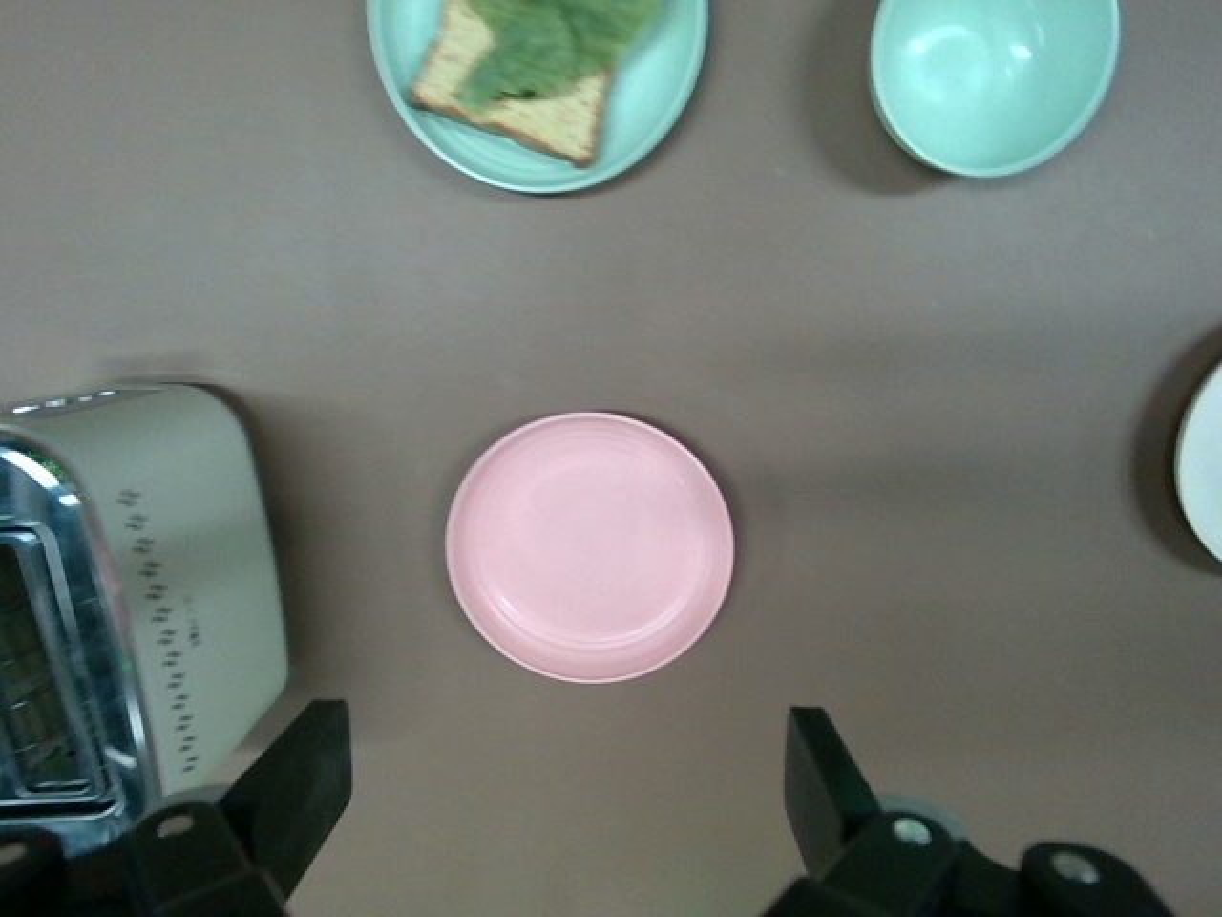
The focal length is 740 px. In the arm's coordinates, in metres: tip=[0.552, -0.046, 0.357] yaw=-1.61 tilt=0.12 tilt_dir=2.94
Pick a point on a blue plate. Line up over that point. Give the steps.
Blue plate: pixel (659, 71)
Going straight down, the gripper lands at: (611, 452)
Offset right in the picture ≈ 0.036 m
Offset up in the picture ≈ 0.241 m
Picture right, in the arm's axes = (cos(yaw), sin(yaw)) = (cos(-1.61), sin(-1.61)) = (-0.039, -0.999)
Picture up, in the arm's axes = (-sin(yaw), cos(yaw)) = (0.999, -0.039)
Move = offset right · picture right + offset up · picture up = 0.036 · (-0.039, -0.999) + 0.241 · (0.999, -0.039) = (0.239, -0.045) m
Goal = tip + move = (0.552, -0.046) + (0.239, -0.045) = (0.791, -0.091) m
Length of the move = √(0.239² + (-0.045)²) = 0.243 m
Lined up before the move (within 0.02 m)? 0.243 ≥ 0.02, so no
